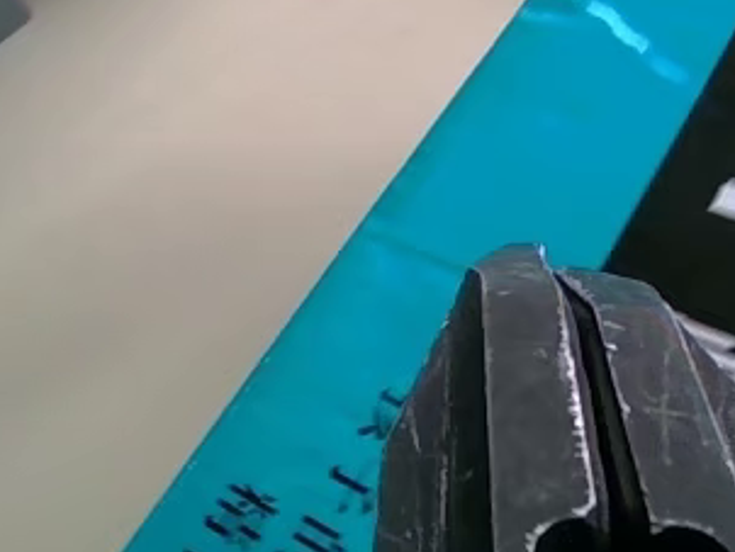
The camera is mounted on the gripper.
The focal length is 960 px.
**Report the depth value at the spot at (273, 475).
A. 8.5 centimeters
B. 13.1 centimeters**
B

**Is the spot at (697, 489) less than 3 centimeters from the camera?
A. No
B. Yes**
A

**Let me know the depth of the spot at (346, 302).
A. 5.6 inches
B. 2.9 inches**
A

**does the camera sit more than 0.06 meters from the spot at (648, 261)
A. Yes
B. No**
A

